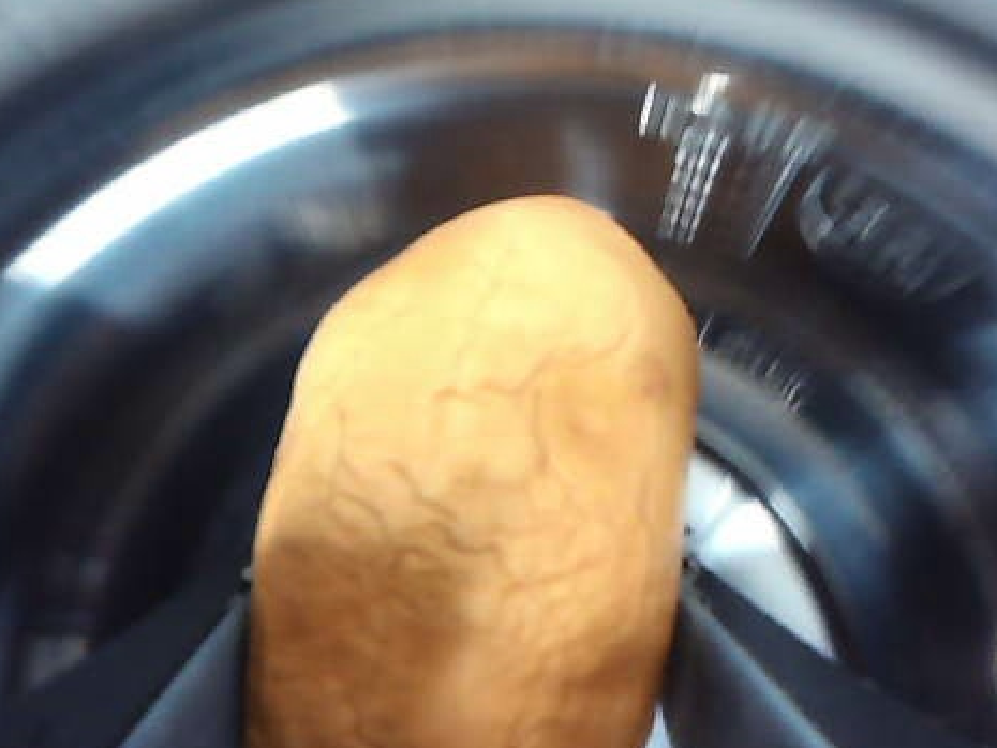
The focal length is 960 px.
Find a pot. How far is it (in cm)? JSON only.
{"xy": [95, 301], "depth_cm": 17.0}
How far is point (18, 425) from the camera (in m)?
0.171
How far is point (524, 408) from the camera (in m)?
0.099
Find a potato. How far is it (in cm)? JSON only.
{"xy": [479, 539], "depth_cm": 9.4}
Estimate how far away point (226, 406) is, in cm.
21.4
